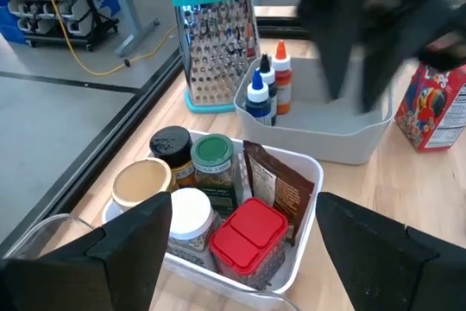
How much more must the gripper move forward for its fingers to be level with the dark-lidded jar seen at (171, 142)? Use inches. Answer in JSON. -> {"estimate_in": 7.3}
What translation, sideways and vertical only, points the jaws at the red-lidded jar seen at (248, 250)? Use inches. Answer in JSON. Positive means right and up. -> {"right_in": 0.5, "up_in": -3.8}
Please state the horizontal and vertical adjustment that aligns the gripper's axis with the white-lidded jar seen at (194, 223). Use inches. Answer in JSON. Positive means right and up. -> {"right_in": -1.3, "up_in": -2.9}
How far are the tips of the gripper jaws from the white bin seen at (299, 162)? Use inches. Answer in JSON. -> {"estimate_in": 7.8}
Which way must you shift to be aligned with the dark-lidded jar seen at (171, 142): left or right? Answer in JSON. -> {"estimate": "left"}
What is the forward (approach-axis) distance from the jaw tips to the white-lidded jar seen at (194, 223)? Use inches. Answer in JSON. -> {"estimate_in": 4.0}
